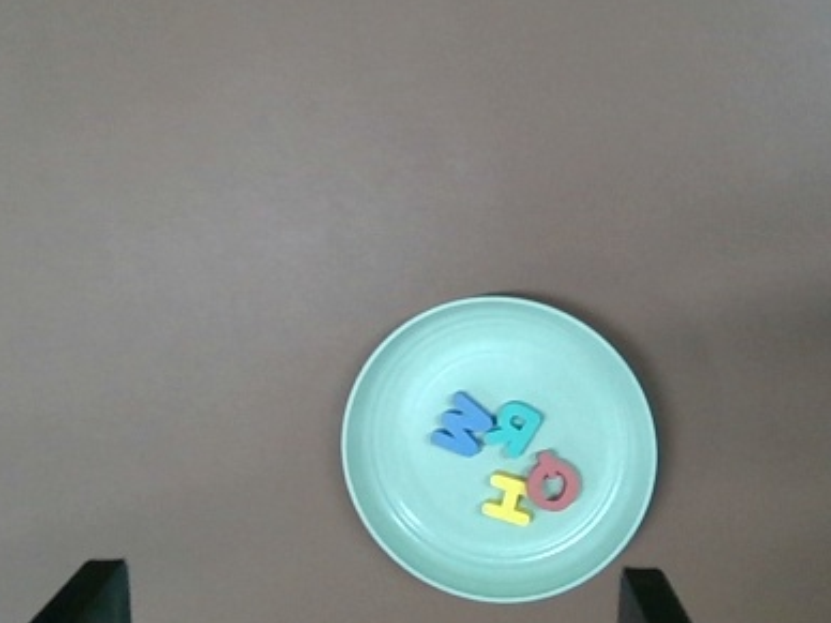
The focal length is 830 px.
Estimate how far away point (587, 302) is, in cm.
53.3
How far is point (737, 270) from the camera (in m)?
0.517
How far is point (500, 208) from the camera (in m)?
0.536
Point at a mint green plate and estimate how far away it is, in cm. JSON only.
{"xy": [495, 350], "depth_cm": 54.0}
